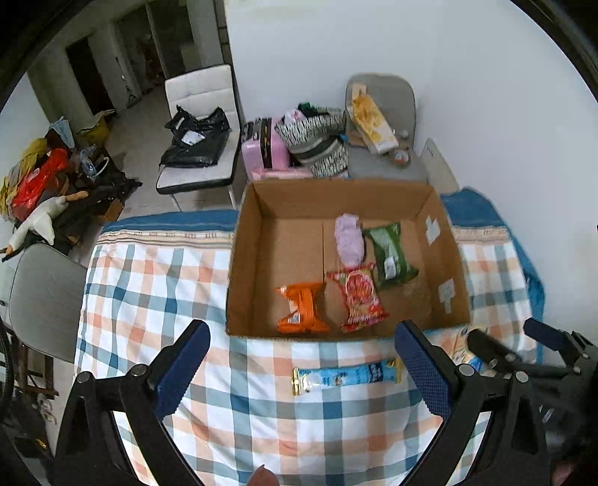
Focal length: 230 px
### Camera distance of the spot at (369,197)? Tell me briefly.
Looks like 39.5 centimetres.

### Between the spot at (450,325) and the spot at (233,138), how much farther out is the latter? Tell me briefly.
Looks like 79.6 centimetres.

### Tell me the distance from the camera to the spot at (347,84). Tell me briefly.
Approximately 90.9 centimetres.

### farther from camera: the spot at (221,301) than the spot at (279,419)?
Yes.

